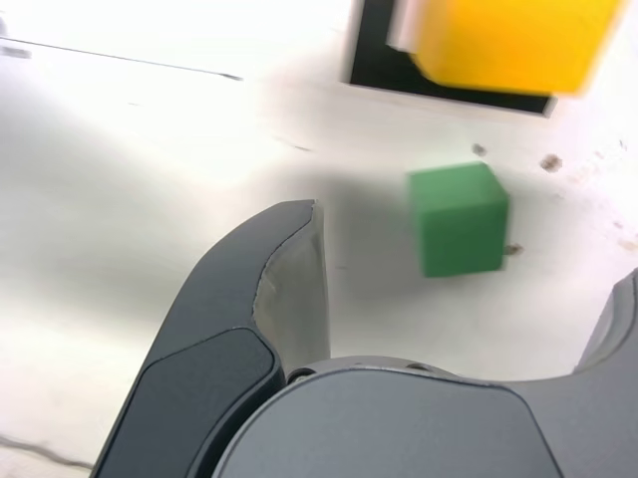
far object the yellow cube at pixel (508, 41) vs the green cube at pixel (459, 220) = green cube
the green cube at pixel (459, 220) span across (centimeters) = 4.1
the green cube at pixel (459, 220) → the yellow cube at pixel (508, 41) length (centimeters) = 9.4
